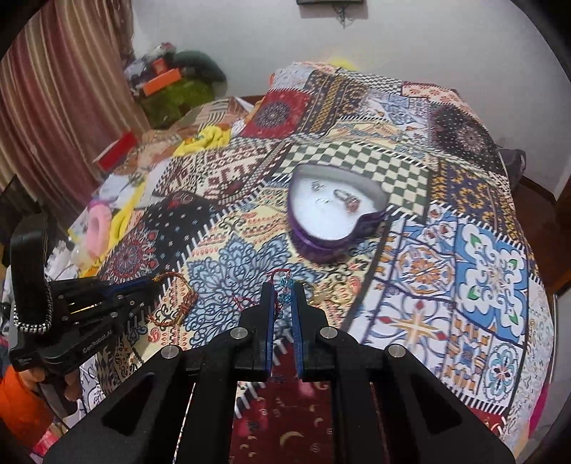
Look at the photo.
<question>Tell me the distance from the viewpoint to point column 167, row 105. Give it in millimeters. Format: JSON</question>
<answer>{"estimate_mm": 1254}</answer>
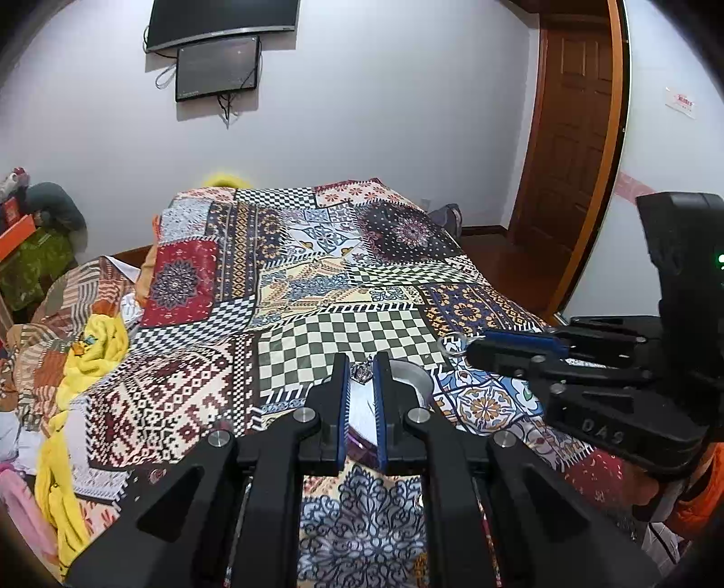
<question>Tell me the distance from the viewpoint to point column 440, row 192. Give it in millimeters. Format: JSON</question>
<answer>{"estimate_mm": 1757}</answer>
